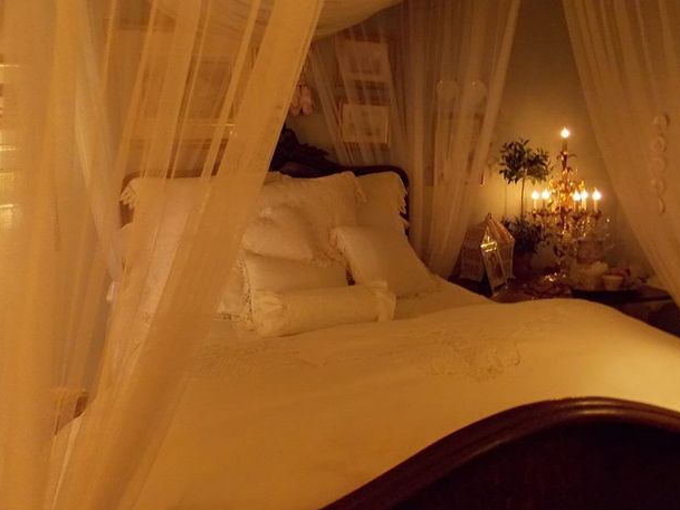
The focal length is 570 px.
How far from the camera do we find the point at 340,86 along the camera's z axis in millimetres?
2964

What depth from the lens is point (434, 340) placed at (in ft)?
6.05

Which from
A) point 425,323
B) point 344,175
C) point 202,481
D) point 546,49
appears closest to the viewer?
point 202,481

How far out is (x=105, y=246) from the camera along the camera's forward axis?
0.97 meters

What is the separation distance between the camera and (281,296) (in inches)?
84.7

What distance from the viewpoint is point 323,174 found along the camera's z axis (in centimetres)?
301

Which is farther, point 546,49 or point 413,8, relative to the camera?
point 546,49

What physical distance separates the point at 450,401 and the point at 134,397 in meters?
0.81

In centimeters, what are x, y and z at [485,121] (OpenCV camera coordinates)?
(73, -68, 286)

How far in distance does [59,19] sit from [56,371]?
533 millimetres

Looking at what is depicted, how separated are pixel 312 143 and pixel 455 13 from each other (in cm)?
99

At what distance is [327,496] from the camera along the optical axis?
1.16 m

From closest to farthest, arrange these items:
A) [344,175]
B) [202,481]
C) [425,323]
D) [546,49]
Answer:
1. [202,481]
2. [425,323]
3. [344,175]
4. [546,49]

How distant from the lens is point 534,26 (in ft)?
11.5

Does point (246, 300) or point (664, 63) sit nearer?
point (664, 63)

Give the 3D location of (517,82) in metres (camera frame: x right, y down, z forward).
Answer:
(1.12, -1.09, 3.55)

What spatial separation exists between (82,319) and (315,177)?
79.4 inches

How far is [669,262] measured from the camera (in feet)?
5.70

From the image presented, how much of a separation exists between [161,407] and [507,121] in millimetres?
3152

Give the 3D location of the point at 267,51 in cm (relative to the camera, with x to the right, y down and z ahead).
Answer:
(-12, -33, 93)

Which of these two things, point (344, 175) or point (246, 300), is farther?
point (344, 175)

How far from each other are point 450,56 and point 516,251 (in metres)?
1.27

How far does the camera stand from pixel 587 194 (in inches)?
130
